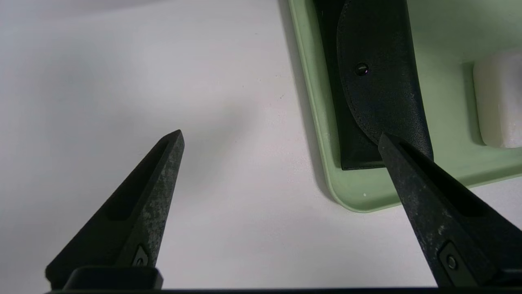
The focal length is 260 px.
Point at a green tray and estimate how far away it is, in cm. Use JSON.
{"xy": [463, 29], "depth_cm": 24.9}
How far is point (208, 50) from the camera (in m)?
0.236
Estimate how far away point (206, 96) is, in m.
0.236
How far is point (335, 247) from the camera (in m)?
0.244
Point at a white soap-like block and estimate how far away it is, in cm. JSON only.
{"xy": [497, 70], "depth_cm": 22.5}
